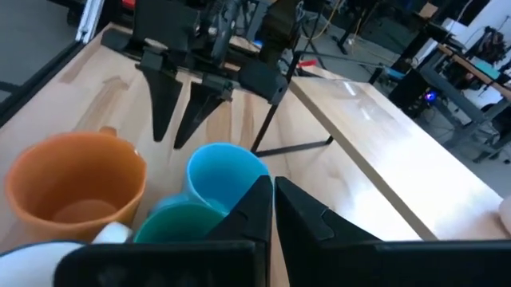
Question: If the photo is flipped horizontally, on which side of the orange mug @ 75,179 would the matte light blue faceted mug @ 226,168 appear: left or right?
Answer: left

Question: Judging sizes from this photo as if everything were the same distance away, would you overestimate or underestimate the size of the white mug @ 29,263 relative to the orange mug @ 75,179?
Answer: overestimate

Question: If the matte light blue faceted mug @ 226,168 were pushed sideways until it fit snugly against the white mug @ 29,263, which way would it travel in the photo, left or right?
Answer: left

